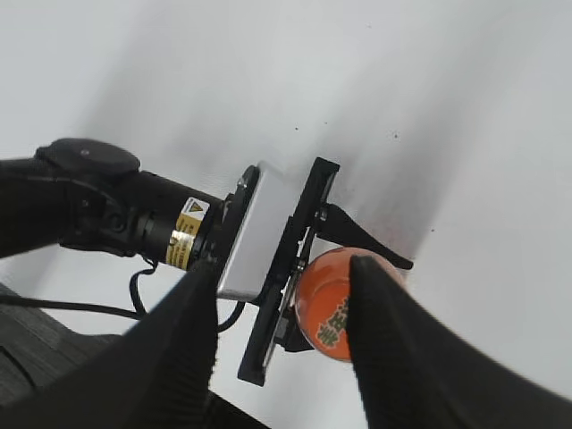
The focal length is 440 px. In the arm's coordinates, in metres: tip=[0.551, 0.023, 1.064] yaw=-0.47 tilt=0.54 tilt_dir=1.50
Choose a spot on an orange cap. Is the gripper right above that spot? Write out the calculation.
Orange cap: at (323, 292)
Going straight down, the gripper lands at: (324, 262)
Gap right in the image ≈ 0.003 m
Gap up in the image ≈ -0.011 m
Image right, in the arm's axes = (cos(yaw), sin(yaw)) = (cos(-0.47), sin(-0.47)) = (0.892, -0.453)
Image up, in the arm's axes = (-sin(yaw), cos(yaw)) = (0.453, 0.892)
Move = gap right × image right + gap up × image up = 0.003 × (0.892, -0.453) + (-0.011) × (0.453, 0.892) = (-0.002, -0.011) m
Goal = tip + move = (0.551, 0.023) + (-0.002, -0.011) = (0.549, 0.012) m
Distance to move = √((-0.002)² + (-0.011)²) = 0.011 m
Lined up (within 0.02 m)? 0.011 < 0.02, so yes
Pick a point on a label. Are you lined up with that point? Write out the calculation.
Label: at (195, 209)
Going straight down, the gripper lands at: (324, 262)
Gap right in the image ≈ -0.090 m
Gap up in the image ≈ 0.029 m
Image right, in the arm's axes = (cos(yaw), sin(yaw)) = (cos(-0.47), sin(-0.47)) = (0.892, -0.453)
Image up, in the arm's axes = (-sin(yaw), cos(yaw)) = (0.453, 0.892)
Move = gap right × image right + gap up × image up = -0.090 × (0.892, -0.453) + 0.029 × (0.453, 0.892) = (-0.067, 0.067) m
Goal = tip + move = (0.551, 0.023) + (-0.067, 0.067) = (0.484, 0.090) m
Distance to move = √((-0.067)² + 0.067²) = 0.095 m
Lined up (within 0.02 m)? 0.095 ≥ 0.02, so no
